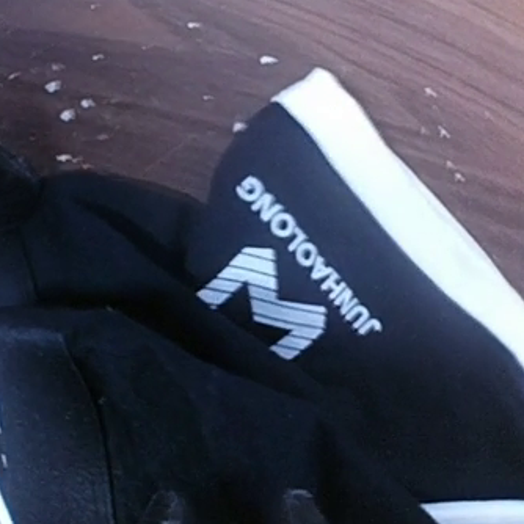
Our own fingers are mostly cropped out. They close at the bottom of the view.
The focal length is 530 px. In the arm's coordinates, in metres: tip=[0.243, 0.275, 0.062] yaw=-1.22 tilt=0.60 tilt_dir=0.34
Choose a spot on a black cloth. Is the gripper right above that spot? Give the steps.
Black cloth: pixel (236, 353)
Where the gripper would land: (230, 462)
Offset right in the image ~ 0.001 m
Offset up in the image ~ 0.029 m
Image right, in the arm's axes = (cos(yaw), sin(yaw)) = (cos(-1.22), sin(-1.22)) = (0.344, -0.939)
Image up, in the arm's axes = (-sin(yaw), cos(yaw)) = (0.939, 0.344)
Move = offset right * image right + offset up * image up = 0.001 * (0.344, -0.939) + 0.029 * (0.939, 0.344) = (0.028, 0.009) m
New position = tip + move = (0.243, 0.275) + (0.028, 0.009) = (0.271, 0.284) m
Length of the move = sqrt(0.028**2 + 0.009**2) = 0.029 m
Lined up (within 0.02 m)? 0.029 >= 0.02, so no
